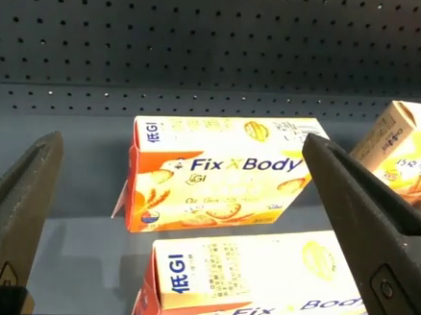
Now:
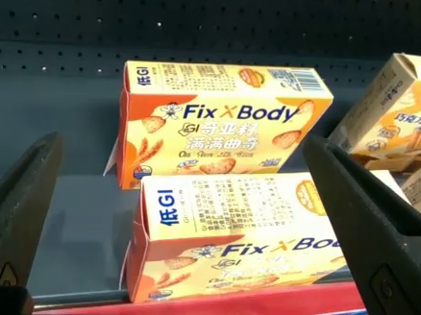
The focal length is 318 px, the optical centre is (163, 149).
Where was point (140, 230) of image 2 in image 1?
[152, 295]
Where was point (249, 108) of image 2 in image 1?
[254, 160]
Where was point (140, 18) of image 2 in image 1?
[147, 62]
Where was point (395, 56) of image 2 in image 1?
[394, 103]
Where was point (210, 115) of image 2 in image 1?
[216, 167]
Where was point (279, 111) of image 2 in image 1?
[283, 163]
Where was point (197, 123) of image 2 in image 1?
[204, 174]
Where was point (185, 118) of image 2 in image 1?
[192, 170]
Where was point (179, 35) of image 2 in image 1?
[184, 76]
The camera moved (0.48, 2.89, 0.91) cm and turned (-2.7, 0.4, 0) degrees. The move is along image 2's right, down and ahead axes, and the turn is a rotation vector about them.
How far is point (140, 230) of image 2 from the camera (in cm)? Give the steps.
Same point in image 1: (152, 295)
Lens distortion: small
Corrected for the turn = (152, 295) rotated by (2.7, -0.4, 0) degrees = (150, 277)
Shift in y = 277 − 230 = 47 px
Pixels from centre = 277 − 149 = 128 px
Depth = (focal length × move down − pixels from centre × move ahead) ÷ shift = (318 × 2.89 − 128 × 0.91) ÷ 47 = (919.02 − 116.48) ÷ 47 = 802.54 ÷ 47 = 17.1 cm
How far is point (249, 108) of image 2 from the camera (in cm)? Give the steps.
Same point in image 1: (254, 160)
Lens distortion: small
Corrected for the turn = (254, 160) rotated by (2.7, -0.4, 0) degrees = (252, 145)
Shift in y = 145 − 108 = 37 px
Pixels from centre = 145 − 149 = -4 px
Depth = (focal length × move down − pixels from centre × move ahead) ÷ shift = (318 × 2.89 − (-4) × 0.91) ÷ 37 = (919.02 − (-3.64)) ÷ 37 = 922.66 ÷ 37 = 24.9 cm
